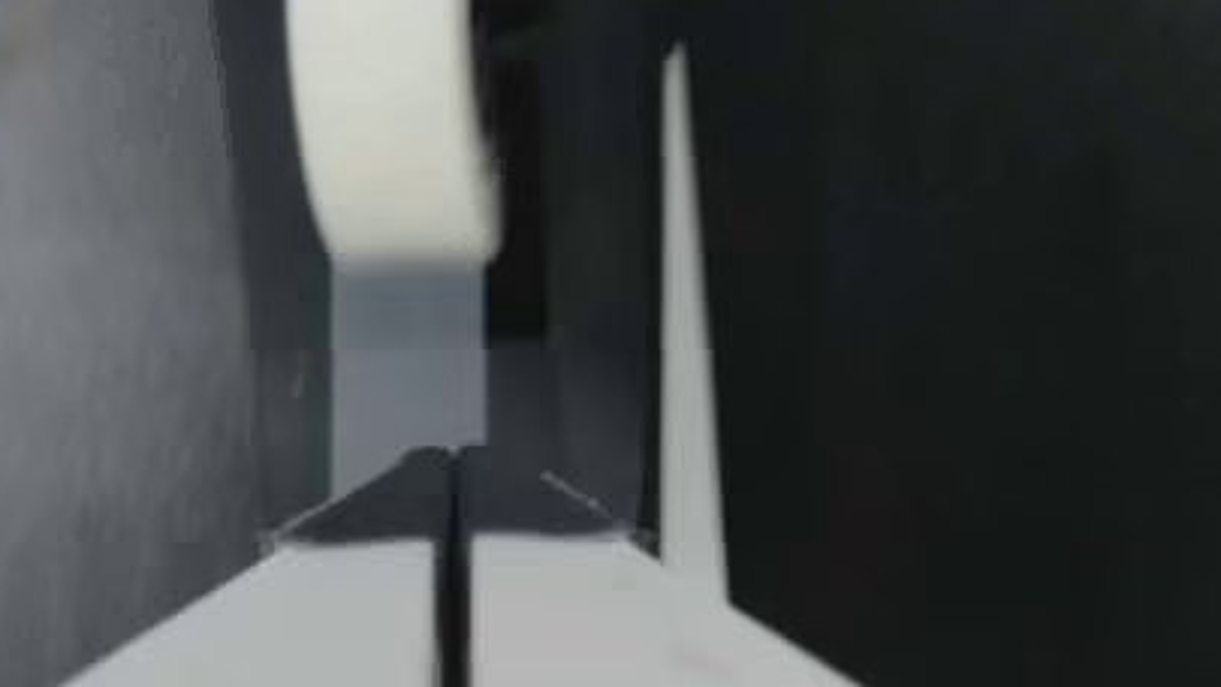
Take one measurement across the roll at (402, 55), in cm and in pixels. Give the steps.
True span ≈ 2.1 cm
Edges: (292, 63), (475, 50)
Span in the image = sqrt((475 - 292)^2 + (63 - 50)^2) = 183 px
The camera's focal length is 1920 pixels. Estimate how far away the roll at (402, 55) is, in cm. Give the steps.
Depth = focal length * true span / span in the image = 1920 * 2.1 / 183 = 22.0 cm
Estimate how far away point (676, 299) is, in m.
0.277
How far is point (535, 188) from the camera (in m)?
0.244
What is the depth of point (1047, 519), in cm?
27.1
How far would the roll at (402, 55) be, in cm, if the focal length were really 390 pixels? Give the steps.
Depth = focal length * true span / span in the image = 390 * 2.1 / 183 = 4.5 cm
